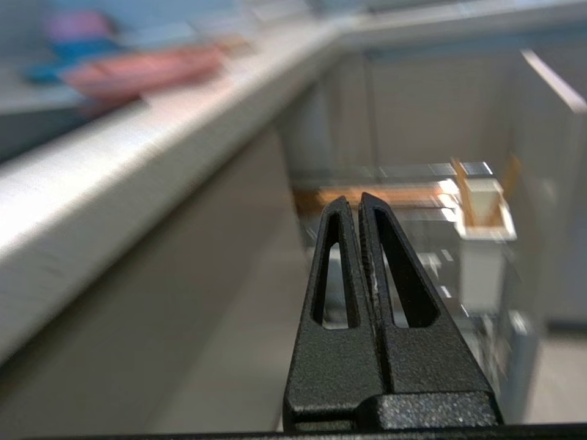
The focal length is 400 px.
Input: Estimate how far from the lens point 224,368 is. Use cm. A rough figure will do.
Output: I'd say 38 cm.
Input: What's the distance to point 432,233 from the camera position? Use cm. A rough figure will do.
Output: 66 cm or so.
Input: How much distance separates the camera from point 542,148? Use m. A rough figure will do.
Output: That's 0.50 m.
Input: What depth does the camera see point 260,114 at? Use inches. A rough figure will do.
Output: I'd say 16 in.
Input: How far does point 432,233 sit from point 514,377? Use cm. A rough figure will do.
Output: Straight line: 28 cm.
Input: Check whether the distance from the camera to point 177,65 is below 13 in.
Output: no
